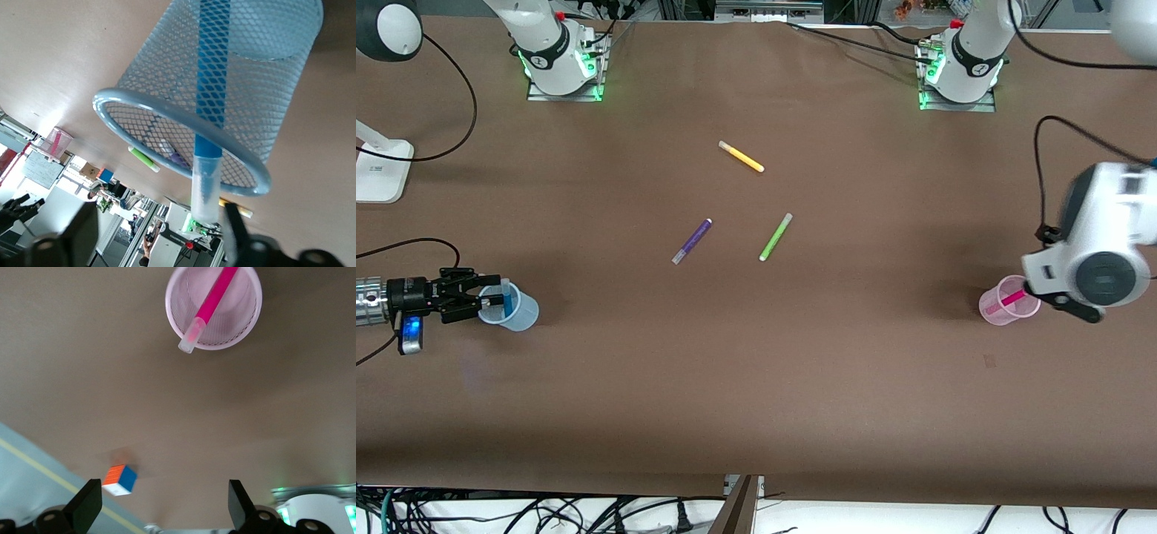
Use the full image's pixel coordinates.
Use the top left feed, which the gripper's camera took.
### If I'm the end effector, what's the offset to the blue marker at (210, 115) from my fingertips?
Right 0.8 in; up 2.5 in; back 2.1 in.

